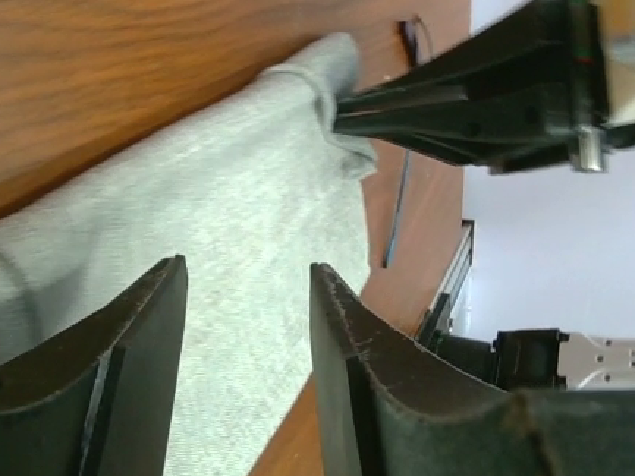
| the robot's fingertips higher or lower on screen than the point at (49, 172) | lower |
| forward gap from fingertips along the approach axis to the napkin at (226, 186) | 0.068 m |
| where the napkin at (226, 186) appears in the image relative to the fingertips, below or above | above |
